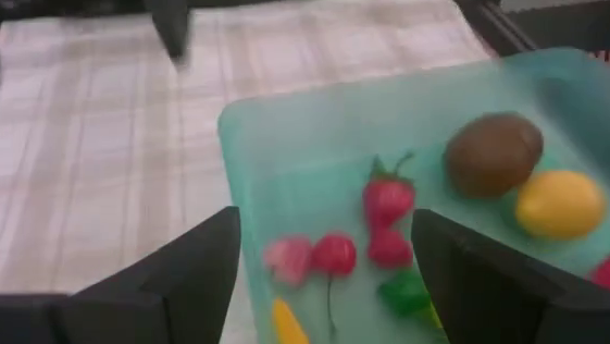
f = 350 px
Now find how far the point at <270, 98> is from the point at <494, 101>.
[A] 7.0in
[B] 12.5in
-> [A] 7.0in
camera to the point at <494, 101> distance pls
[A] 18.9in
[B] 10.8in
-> [B] 10.8in
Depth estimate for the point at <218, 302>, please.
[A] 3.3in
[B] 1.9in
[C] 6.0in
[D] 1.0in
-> [A] 3.3in
